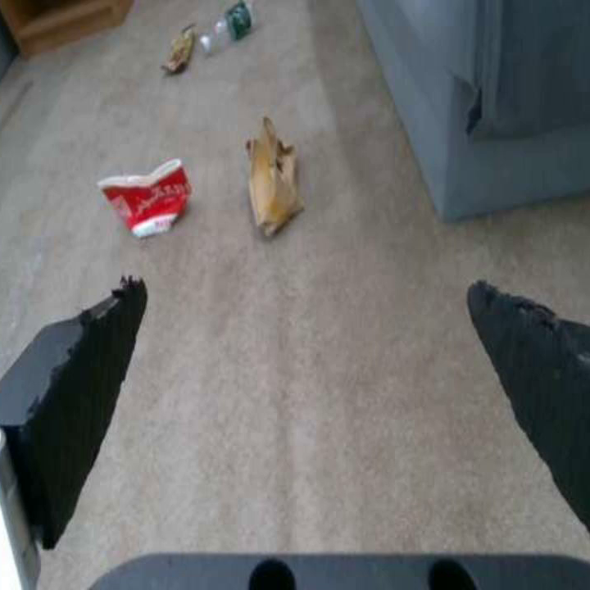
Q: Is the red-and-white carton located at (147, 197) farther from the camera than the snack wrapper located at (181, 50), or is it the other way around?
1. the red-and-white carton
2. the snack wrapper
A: 2
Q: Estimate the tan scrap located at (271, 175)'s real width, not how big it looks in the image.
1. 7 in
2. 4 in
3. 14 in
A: 2
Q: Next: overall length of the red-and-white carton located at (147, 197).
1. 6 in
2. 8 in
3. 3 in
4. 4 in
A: 1
